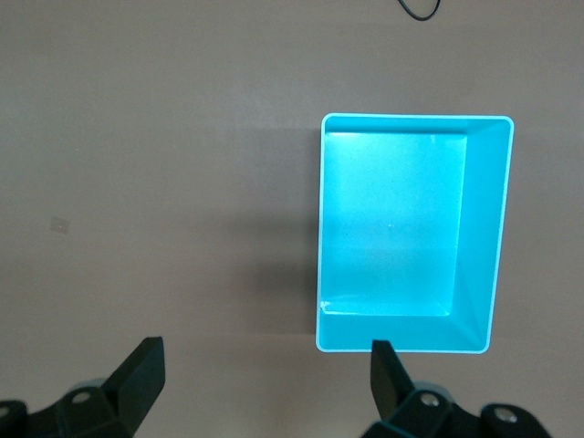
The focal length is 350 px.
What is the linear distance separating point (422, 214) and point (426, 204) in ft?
0.06

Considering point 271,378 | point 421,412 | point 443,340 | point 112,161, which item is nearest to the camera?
point 421,412

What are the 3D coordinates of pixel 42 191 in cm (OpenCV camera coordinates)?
(-39.9, -4.6, 55.4)

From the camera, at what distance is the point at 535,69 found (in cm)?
52.1

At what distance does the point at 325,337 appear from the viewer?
1.689ft

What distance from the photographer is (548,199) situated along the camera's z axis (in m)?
0.55

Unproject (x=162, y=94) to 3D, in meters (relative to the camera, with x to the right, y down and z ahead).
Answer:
(-0.198, -0.190, 0.530)

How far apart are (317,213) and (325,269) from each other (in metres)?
0.09

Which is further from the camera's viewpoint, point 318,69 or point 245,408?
point 245,408

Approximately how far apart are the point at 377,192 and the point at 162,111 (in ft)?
1.15

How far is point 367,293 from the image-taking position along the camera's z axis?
1.894 ft

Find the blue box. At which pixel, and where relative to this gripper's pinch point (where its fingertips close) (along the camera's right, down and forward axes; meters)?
[391,227], offset (0.165, -0.048, 0.396)

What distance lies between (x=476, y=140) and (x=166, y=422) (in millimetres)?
692

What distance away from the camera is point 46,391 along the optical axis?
610mm

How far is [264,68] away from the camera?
52.3cm

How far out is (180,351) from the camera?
59.6 cm

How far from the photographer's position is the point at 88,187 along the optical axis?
1.813 ft

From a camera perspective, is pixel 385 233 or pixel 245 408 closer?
pixel 385 233
